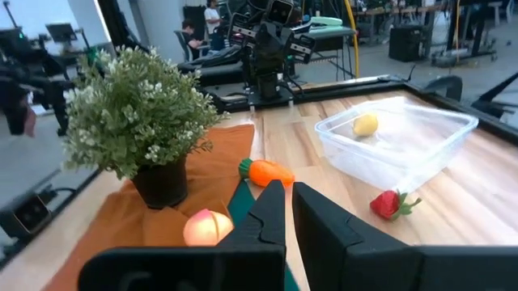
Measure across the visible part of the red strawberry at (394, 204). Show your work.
True size ≈ 3.3 cm
Endpoints: (391, 219), (397, 192)
Apparent size = sqrt((397 - 391)^2 + (219 - 192)^2) = 28 px
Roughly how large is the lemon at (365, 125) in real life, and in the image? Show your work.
True size ≈ 4.1 cm
Endpoints: (365, 114), (365, 136)
Apparent size = 136 - 114 = 22 px
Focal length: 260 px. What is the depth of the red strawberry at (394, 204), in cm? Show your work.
Distance from the camera = focal length * true size / apparent size = 260 * 3.3 / 28 = 30.6 cm
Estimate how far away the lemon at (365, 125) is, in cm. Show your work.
Distance from the camera = focal length * true size / apparent size = 260 * 4.1 / 22 = 48.5 cm
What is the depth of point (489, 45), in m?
3.83
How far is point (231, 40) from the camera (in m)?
0.55
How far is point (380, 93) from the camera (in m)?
0.72
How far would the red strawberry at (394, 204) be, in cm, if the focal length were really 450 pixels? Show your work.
Distance from the camera = focal length * true size / apparent size = 450 * 3.3 / 28 = 53.0 cm
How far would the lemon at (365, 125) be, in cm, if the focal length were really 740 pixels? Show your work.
Distance from the camera = focal length * true size / apparent size = 740 * 4.1 / 22 = 137.9 cm
